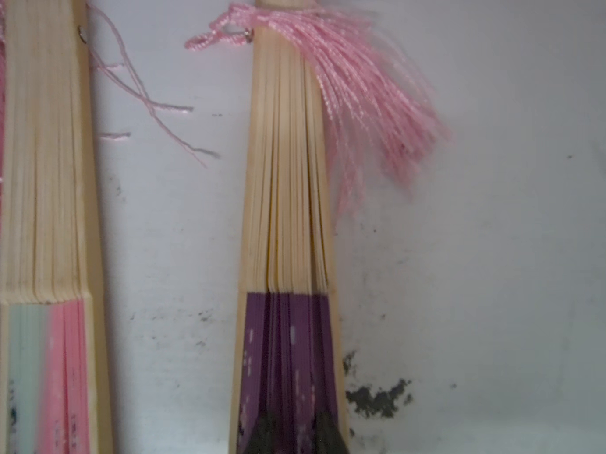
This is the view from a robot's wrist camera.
How far away from the fingertips is the purple fan at [285, 354]? Tell me briefly.

About 2.4cm.

